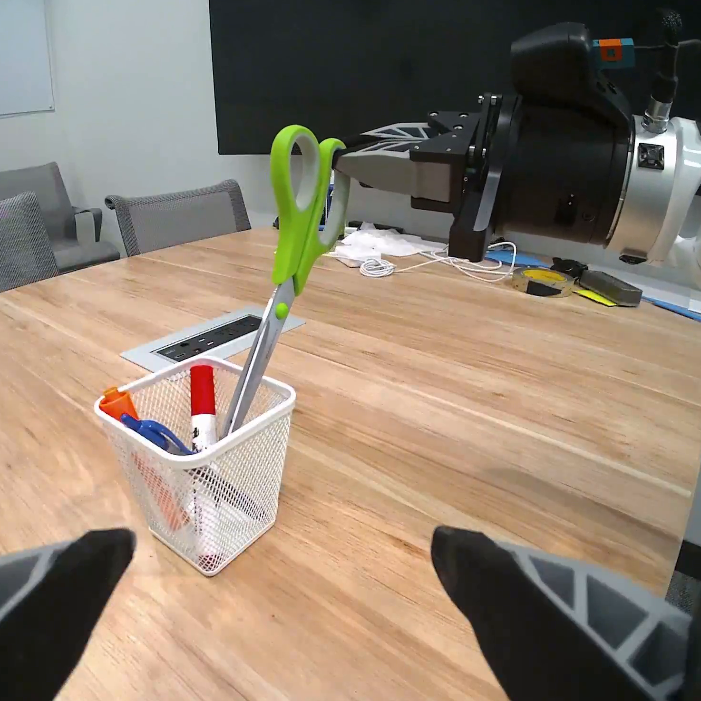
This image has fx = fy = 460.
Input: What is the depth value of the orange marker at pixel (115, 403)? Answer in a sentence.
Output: The orange marker at pixel (115, 403) sits about 10.7 inches away.
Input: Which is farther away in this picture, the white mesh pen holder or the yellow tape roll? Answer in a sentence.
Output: The more distant is the yellow tape roll.
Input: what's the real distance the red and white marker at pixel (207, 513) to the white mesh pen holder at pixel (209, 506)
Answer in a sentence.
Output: The distance is about 0.2 inches.
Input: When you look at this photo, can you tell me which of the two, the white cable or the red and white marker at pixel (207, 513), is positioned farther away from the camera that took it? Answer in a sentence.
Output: It's the white cable.
